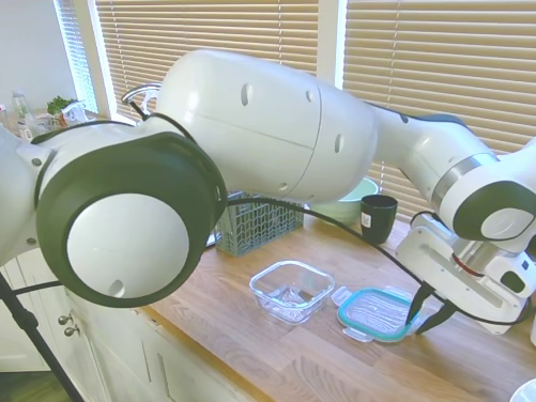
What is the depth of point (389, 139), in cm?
48.8
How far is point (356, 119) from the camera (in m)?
0.336
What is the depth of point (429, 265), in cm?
62.7
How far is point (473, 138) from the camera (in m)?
0.491
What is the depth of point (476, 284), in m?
0.592
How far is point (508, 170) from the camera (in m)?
0.448
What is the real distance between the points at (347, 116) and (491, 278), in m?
0.355
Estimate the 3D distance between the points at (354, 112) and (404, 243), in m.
0.343
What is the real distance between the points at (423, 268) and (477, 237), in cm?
16.8
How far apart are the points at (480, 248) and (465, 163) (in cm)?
13.4
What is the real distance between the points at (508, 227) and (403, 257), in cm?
19.8
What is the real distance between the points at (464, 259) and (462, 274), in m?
0.045
